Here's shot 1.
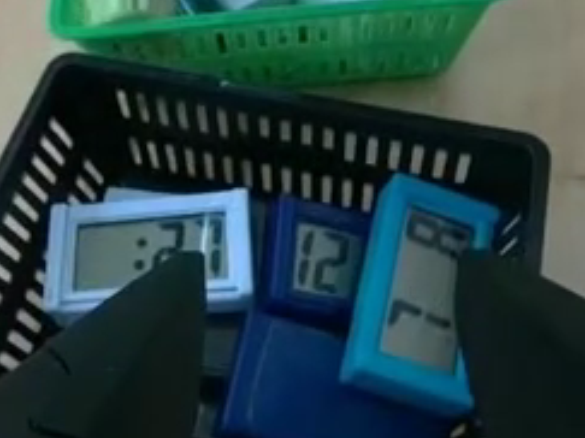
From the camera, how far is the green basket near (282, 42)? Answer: Somewhere near 10.3 inches.
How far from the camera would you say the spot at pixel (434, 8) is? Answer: 9.8 inches.
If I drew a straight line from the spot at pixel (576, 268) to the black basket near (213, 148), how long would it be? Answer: Just about 5.0 inches.
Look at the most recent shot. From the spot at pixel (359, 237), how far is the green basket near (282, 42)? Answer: That's roughly 2.8 inches.
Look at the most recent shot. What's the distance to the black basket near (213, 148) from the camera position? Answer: Around 10.1 inches.
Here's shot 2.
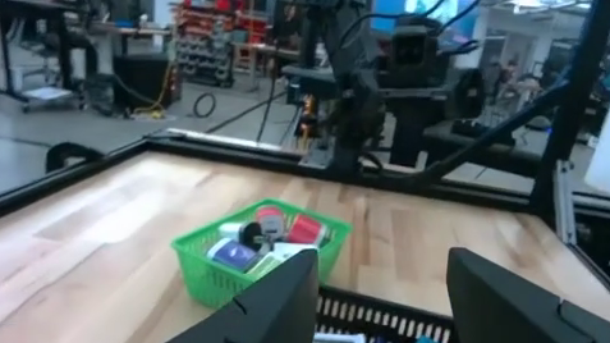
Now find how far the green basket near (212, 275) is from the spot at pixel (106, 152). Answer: They're about 16.8 inches apart.
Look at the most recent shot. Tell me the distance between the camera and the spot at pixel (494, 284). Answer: Somewhere near 3.0 inches.
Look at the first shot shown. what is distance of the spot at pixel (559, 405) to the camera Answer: About 3.2 inches.
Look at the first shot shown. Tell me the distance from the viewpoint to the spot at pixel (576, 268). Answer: Maybe 10.3 inches.
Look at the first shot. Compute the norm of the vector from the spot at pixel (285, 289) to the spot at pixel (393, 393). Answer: Looks like 1.6 inches.
